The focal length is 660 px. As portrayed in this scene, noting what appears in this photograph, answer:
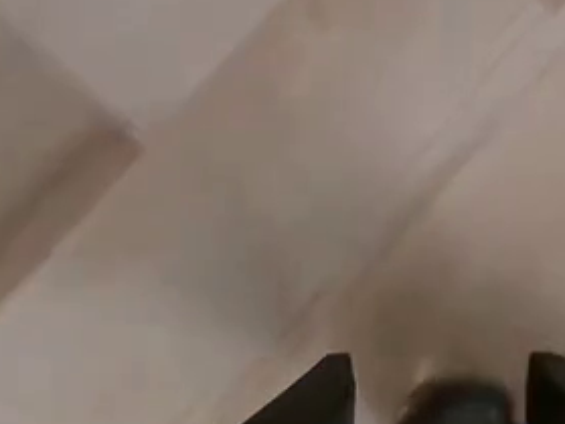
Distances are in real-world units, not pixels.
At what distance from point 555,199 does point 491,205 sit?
1.2 centimetres

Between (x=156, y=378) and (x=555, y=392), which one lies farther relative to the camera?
(x=156, y=378)

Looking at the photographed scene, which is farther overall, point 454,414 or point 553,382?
point 454,414

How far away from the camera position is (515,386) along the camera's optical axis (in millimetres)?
114

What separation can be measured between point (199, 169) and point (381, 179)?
33 mm

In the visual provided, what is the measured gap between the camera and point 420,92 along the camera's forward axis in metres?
0.12

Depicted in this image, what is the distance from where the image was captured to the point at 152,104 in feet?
0.40

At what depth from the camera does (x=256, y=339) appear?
0.12m

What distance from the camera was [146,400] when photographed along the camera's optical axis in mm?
119

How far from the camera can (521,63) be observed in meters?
0.12

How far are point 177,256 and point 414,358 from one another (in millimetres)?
46

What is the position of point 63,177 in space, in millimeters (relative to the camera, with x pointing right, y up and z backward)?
(-38, 6, -123)

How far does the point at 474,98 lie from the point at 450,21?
0.049ft

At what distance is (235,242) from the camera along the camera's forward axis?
0.395 feet

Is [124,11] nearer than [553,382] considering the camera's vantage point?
No

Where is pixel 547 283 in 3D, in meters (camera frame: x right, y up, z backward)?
(0.049, -0.013, -0.116)

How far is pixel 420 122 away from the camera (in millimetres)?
120

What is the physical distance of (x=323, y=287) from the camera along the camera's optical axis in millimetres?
118

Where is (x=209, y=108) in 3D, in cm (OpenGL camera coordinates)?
(-1.2, 1.8, -12.2)

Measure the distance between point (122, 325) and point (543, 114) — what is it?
8.6cm

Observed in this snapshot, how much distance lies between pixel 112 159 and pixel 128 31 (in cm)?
2.3
